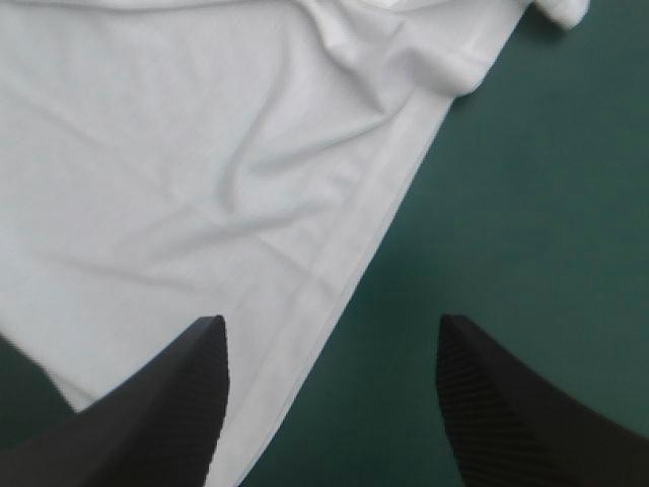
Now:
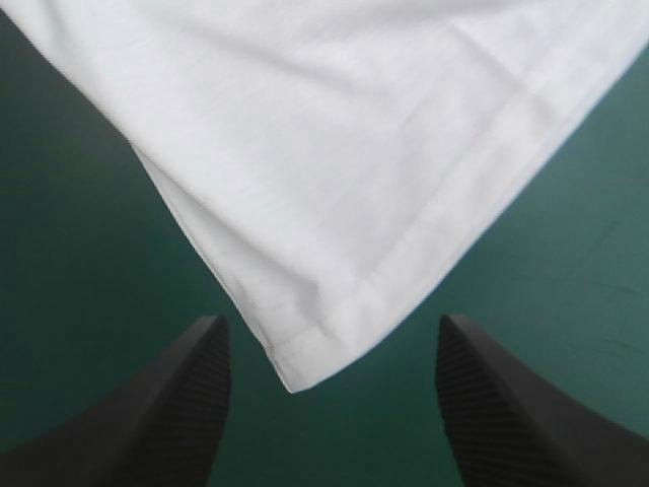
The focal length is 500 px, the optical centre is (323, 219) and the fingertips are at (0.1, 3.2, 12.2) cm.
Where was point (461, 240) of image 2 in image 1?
[292, 389]
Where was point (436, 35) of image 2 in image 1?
[248, 246]
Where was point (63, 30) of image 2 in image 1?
out of view
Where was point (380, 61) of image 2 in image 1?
[212, 268]
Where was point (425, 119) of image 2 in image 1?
[250, 303]
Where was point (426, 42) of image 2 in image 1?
[242, 251]
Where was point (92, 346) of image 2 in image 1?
out of view
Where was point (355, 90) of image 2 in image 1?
[197, 290]
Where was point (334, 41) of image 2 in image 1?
[176, 259]
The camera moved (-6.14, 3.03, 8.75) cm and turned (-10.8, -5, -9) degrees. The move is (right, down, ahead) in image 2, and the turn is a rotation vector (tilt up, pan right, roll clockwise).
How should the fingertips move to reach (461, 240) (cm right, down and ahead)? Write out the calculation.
Same point in image 1: (292, 389)
Lens distortion: small
Corrected for the turn = (292, 389) rotated by (10.8, 5, 9) degrees = (318, 286)
Shift in x = 318 - 461 = -143 px
Pixels from centre = 318 - 323 = -5 px
Depth = (focal length * move right - pixels from centre * move ahead) / shift = (500 * (-6.14) - (-5) * 8.75) / (-143) = (-3070 - (-43.75)) / (-143) = -3026.25 / (-143) = 21.2 cm
Right of the camera = (x - centre x) * depth / focal length = (461 - 323) * 21.2 / 500 = 5.9 cm
Down from the camera = (y - centre y) * depth / focal length = (240 - 219) * 21.2 / 500 = 0.9 cm
From the fingertips = (right, down, depth) - fingertips = (5.9, 0.9, 21.2) - (0.1, 3.2, 12.2) = (5.8, -2.3, 9.0) cm
Between the fingers? no
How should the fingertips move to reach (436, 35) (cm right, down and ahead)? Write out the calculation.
Same point in image 1: (248, 246)
Lens distortion: small
Corrected for the turn = (248, 246) rotated by (10.8, 5, 9) degrees = (296, 143)
Shift in x = 296 - 436 = -140 px
Pixels from centre = 296 - 323 = -27 px
Depth = (focal length * move right - pixels from centre * move ahead) / shift = (500 * (-6.14) - (-27) * 8.75) / (-140) = (-3070 - (-236.25)) / (-140) = -2833.75 / (-140) = 20.2 cm
Right of the camera = (x - centre x) * depth / focal length = (436 - 323) * 20.2 / 500 = 4.6 cm
Down from the camera = (y - centre y) * depth / focal length = (35 - 219) * 20.2 / 500 = -7.4 cm
From the fingertips = (right, down, depth) - fingertips = (4.6, -7.4, 20.2) - (0.1, 3.2, 12.2) = (4.5, -10.6, 8.0) cm
Between the fingers? no
